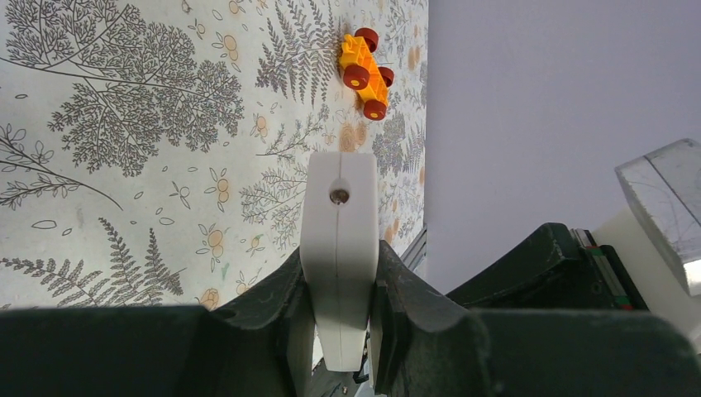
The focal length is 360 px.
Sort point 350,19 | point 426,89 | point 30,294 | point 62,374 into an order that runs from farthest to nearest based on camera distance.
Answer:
point 426,89 → point 350,19 → point 30,294 → point 62,374

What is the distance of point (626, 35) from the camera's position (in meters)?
0.582

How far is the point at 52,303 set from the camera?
0.520 ft

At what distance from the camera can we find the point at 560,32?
61.9cm

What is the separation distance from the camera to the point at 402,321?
72 mm

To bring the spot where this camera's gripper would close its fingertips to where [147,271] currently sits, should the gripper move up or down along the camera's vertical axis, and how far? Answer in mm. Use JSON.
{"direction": "down", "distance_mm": 20}

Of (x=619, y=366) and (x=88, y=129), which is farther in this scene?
(x=88, y=129)

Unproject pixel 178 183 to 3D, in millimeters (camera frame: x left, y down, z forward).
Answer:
(105, -11, 212)

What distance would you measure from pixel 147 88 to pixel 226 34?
72mm

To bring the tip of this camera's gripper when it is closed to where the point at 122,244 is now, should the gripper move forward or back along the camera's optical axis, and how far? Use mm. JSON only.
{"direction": "forward", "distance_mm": 36}

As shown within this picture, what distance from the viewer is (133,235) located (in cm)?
19.0

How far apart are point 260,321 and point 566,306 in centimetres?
15.3

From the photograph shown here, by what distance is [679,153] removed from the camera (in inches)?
4.56

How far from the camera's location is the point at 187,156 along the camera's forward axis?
216 millimetres

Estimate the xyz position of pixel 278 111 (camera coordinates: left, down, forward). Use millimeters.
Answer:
(61, -75, 294)

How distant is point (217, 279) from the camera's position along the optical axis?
0.816 ft

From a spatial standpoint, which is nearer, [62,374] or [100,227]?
[62,374]

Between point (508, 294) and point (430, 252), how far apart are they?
677 mm

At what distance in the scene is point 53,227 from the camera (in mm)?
156

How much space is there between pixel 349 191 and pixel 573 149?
0.701 m

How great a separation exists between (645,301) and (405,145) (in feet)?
1.624

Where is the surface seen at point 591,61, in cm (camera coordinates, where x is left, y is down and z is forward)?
(-41.6, -24.4, 61.1)

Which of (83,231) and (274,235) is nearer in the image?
(83,231)

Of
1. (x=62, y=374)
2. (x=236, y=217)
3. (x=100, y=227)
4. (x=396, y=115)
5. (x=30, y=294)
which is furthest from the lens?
(x=396, y=115)

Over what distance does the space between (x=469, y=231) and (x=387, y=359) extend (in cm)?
73.7

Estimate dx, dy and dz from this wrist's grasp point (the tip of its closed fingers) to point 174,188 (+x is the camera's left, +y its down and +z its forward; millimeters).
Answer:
(103, -27, 61)

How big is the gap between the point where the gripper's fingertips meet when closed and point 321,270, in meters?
0.053
